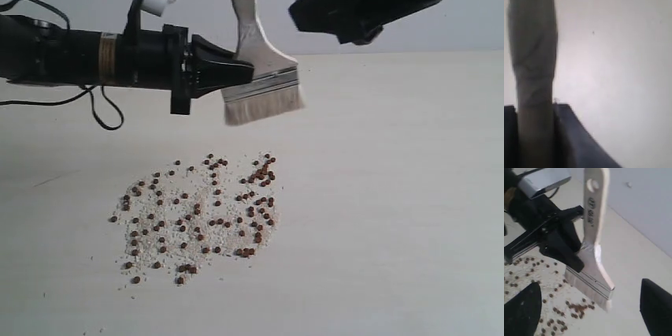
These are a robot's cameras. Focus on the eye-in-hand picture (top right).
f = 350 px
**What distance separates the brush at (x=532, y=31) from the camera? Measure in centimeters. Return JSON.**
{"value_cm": 8}

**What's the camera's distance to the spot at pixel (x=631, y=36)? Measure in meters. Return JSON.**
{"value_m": 0.58}

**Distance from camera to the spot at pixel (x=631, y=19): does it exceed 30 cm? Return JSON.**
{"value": true}

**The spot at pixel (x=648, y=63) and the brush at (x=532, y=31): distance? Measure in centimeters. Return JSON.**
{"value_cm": 45}

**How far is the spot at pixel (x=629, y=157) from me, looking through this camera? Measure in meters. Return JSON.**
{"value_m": 0.38}

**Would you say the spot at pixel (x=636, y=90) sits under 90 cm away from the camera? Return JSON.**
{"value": true}

